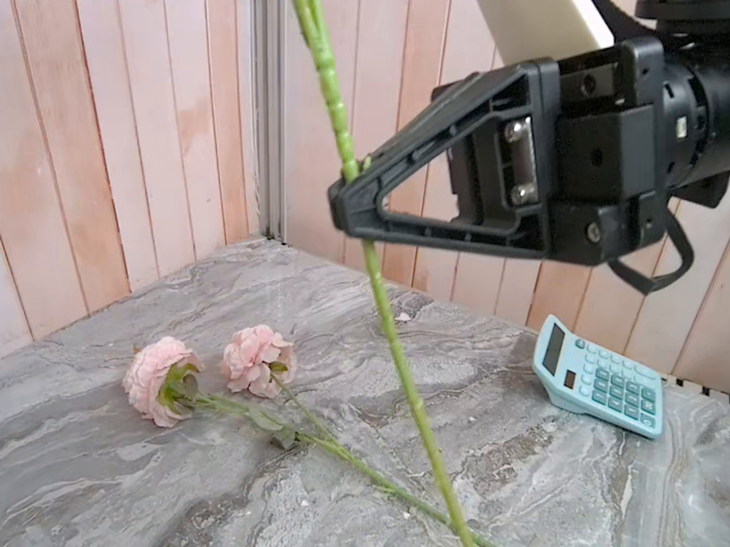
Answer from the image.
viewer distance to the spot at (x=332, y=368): 605 millimetres
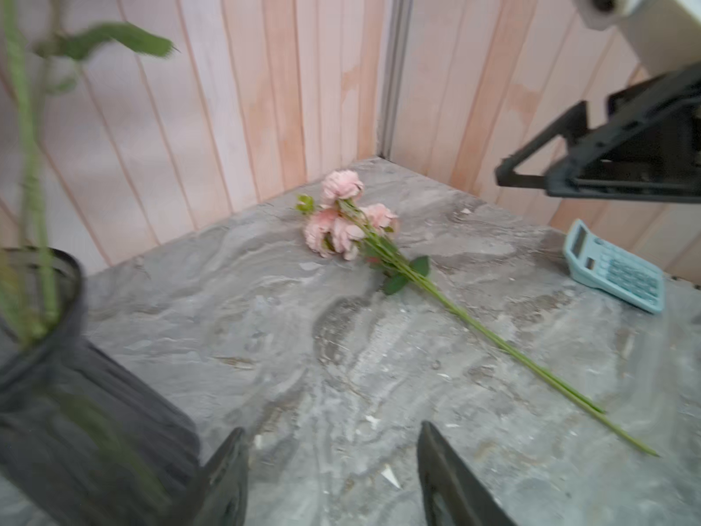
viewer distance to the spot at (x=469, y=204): 631 millimetres
